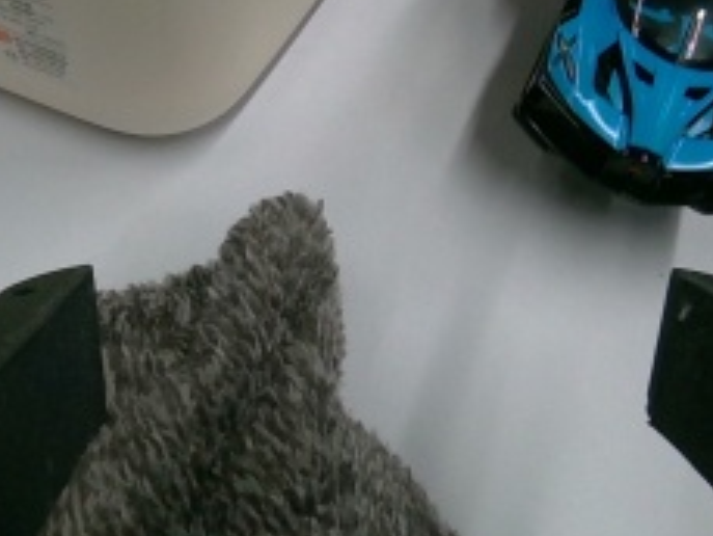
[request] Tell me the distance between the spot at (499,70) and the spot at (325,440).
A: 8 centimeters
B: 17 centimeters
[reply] B
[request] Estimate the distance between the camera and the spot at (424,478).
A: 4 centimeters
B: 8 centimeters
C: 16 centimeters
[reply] C
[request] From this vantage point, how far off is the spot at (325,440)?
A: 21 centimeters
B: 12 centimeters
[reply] B
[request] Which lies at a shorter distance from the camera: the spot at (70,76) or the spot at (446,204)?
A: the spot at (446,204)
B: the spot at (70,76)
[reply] B
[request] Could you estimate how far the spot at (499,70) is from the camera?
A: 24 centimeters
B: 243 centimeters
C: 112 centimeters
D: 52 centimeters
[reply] A
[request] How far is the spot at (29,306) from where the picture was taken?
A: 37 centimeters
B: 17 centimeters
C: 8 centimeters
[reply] C
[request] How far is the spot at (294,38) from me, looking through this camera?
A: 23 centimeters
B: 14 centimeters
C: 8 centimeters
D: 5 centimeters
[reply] A
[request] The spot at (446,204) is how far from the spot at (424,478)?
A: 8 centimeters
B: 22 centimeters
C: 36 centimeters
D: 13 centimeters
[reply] A
